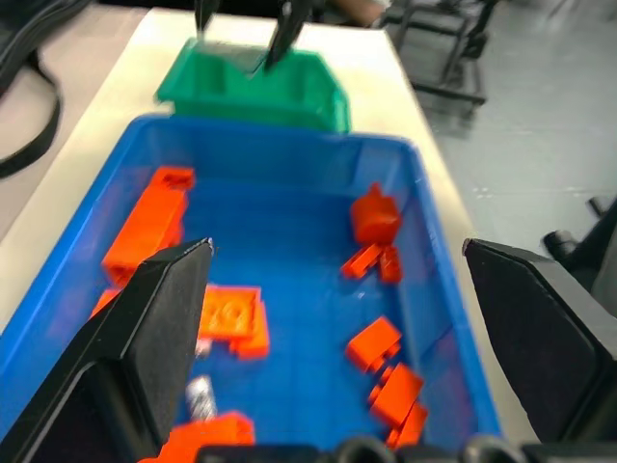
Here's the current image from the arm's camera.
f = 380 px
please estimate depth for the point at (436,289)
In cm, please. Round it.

22 cm

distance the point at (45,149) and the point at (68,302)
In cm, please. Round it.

21 cm

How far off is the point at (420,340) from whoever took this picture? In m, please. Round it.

0.23 m

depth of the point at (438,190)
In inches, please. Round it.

14 in

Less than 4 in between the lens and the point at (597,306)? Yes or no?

yes

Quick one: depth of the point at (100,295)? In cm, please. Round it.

24 cm

